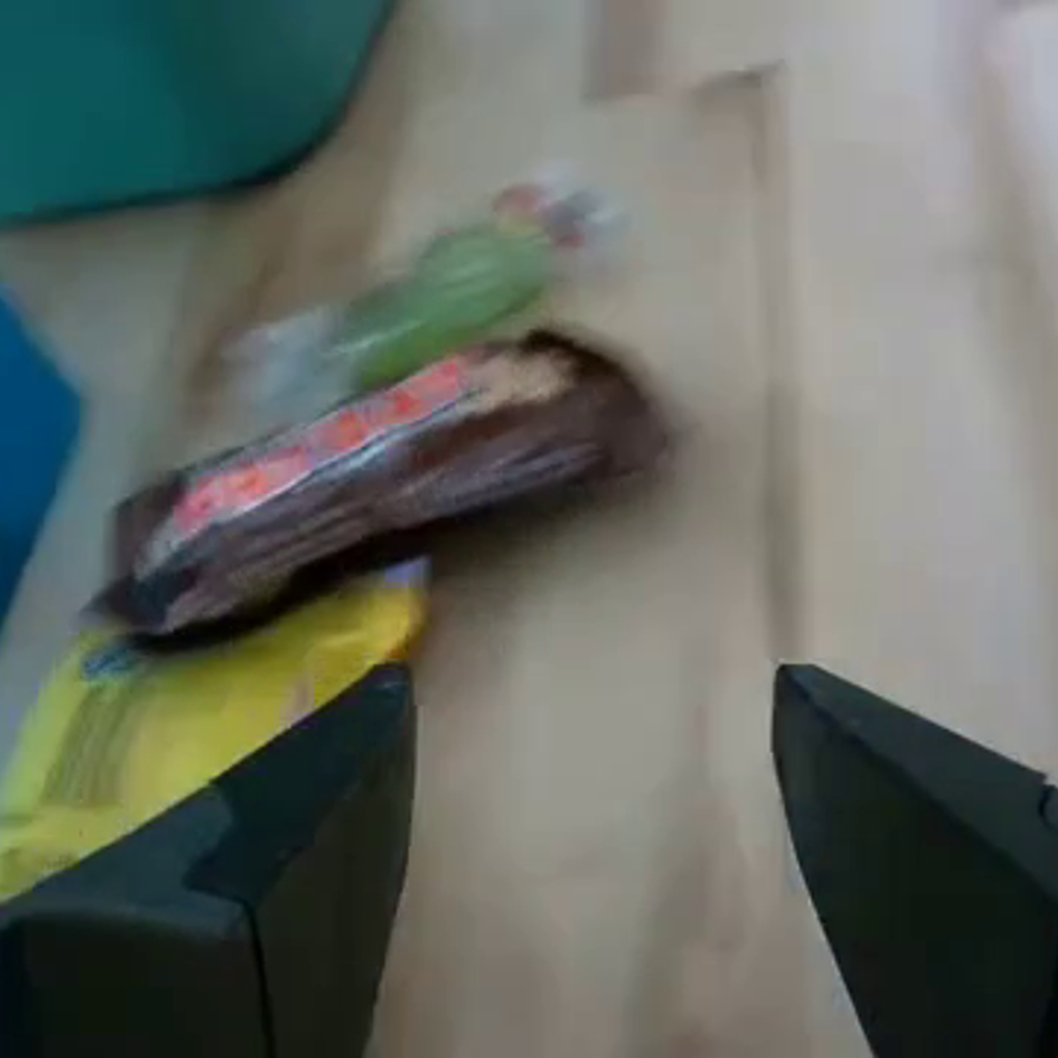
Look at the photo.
Question: If this photo were flipped vertically, top to bottom, would the dark brown-red candy bar be on the right or left side of the yellow packet near [145, 721]?
Answer: Right.

Question: A person faces the camera. To push the dark brown-red candy bar toward the yellow packet near [145, 721], which way should they slide it, their left or right?
Answer: Right.

